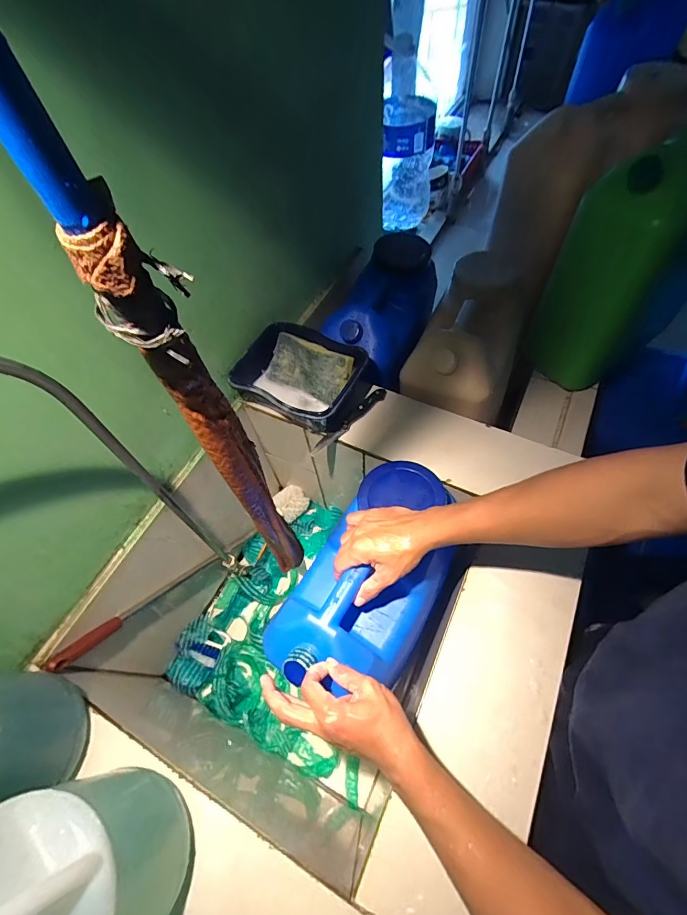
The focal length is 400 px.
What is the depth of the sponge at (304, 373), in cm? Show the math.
Opposite edges: (273, 351), (345, 386)
Actual size parallel to the image plane ≈ 14.3 cm
Size in pixels = sqrt((345 - 273)^2 + (386 - 351)^2) = 80 px
Distance = focal length * actual size / size in pixels = 400 * 14.3 / 80 = 71.5 cm
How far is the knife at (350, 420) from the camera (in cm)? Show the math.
Opposite edges: (311, 456), (385, 389)
Actual size parallel to the image plane ≈ 17.3 cm
Size in pixels = sqrt((385 - 311)^2 + (456 - 389)^2) = 100 px
Distance = focal length * actual size / size in pixels = 400 * 17.3 / 100 = 69.2 cm
